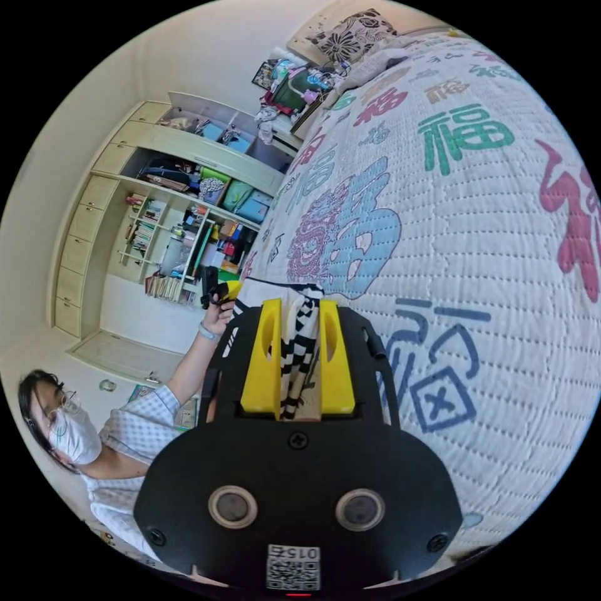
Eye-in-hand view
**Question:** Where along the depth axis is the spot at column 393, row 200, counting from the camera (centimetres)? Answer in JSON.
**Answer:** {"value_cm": 12.4}

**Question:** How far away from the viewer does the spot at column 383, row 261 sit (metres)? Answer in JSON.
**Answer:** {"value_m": 0.121}

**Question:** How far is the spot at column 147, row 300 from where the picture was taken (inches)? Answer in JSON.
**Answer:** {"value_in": 79.0}

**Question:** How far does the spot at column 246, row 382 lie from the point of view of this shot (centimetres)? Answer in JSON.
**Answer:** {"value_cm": 6.6}

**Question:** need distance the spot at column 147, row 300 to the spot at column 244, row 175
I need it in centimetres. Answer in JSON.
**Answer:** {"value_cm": 222.1}

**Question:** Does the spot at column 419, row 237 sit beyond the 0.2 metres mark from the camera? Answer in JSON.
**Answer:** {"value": false}

